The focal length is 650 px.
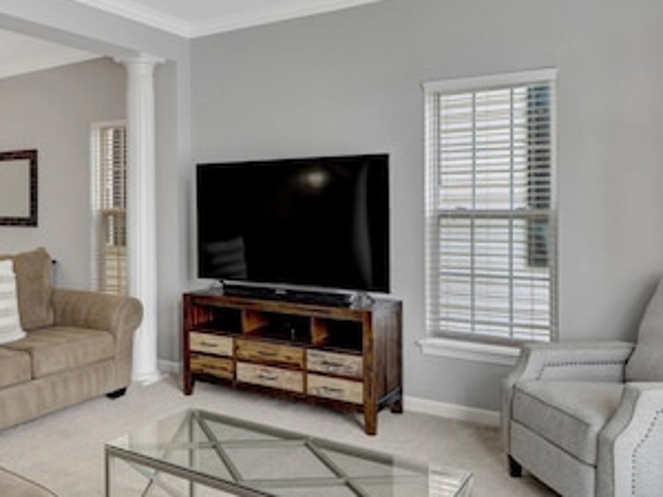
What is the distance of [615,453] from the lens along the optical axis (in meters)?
2.54

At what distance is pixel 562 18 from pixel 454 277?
152cm

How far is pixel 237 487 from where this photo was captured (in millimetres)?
2092

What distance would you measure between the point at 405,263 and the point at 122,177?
2.61 meters

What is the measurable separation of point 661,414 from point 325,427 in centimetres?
174

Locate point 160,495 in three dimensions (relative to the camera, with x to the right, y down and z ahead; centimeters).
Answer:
(-75, 106, 275)

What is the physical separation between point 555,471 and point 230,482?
139 cm

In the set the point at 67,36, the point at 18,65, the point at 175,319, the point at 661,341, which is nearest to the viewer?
the point at 661,341

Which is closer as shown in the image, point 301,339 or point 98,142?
point 301,339

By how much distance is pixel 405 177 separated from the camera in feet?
13.2

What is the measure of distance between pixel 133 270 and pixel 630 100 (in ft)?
10.6

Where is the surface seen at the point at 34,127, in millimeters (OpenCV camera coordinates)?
(-2780, -1135, 5630)

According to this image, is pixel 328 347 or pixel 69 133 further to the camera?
pixel 69 133

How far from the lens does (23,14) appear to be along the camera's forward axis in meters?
3.36

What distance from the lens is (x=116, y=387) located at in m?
4.10

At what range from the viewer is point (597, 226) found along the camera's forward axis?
361cm

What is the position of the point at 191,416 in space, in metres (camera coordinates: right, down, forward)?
(-0.63, 0.73, 2.81)

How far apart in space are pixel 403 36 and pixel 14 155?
12.7ft

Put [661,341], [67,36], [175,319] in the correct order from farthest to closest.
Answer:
[175,319] → [67,36] → [661,341]

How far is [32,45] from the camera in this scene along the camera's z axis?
5.04m

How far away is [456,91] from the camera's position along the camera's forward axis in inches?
153

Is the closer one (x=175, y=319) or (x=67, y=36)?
(x=67, y=36)

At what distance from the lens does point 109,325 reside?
4.11m
